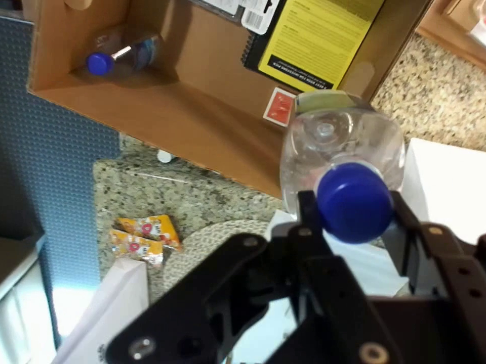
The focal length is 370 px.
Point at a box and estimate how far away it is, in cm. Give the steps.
Pixel: (191, 104)
Endpoints: (39, 17), (263, 113)
Size in the image = √((263 − 39)² + (113 − 17)²) = 244 px
Physical size ≈ 38.8 cm
Distance = focal length × physical size ÷ size in the image = 370 × 38.8 ÷ 244 = 58.8 cm
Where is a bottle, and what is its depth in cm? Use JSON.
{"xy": [343, 152], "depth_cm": 19.2}
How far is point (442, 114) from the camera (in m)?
0.71
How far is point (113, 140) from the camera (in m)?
1.74
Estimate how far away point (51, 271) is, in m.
2.20
